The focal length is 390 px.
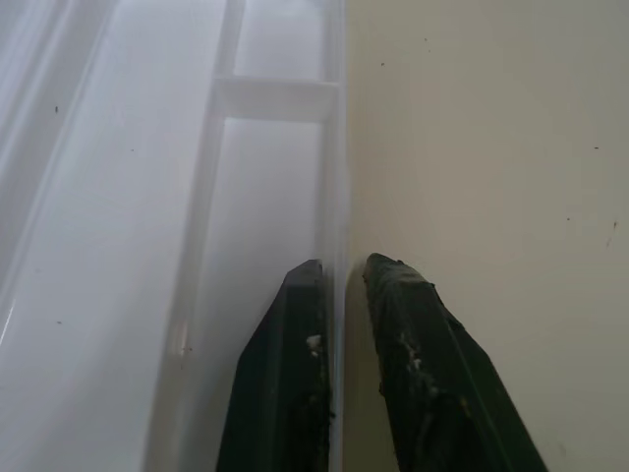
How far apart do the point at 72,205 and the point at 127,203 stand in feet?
0.051

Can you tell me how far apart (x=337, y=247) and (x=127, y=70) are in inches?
3.57

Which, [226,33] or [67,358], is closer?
[67,358]

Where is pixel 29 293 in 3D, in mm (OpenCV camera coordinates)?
(-74, 15, 99)

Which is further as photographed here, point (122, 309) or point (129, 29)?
point (129, 29)

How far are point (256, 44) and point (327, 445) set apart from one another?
0.123m

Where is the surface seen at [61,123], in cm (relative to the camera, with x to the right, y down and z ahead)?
(-7.7, -3.5, 11.6)

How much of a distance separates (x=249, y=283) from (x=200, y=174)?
34 millimetres

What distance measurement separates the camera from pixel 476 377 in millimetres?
63

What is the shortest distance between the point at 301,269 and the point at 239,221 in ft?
0.096

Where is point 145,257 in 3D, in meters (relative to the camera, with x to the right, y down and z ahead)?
(-0.043, 0.005, 0.098)

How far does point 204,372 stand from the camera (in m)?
0.092

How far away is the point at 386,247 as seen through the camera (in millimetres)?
100

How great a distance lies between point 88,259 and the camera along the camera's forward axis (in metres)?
0.102

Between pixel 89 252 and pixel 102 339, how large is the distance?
24 millimetres

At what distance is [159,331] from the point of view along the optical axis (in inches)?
3.67

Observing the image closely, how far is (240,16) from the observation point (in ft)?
0.423

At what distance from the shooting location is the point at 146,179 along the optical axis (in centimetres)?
10.9

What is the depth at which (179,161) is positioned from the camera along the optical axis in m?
0.113

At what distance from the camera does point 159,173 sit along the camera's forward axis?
110 mm
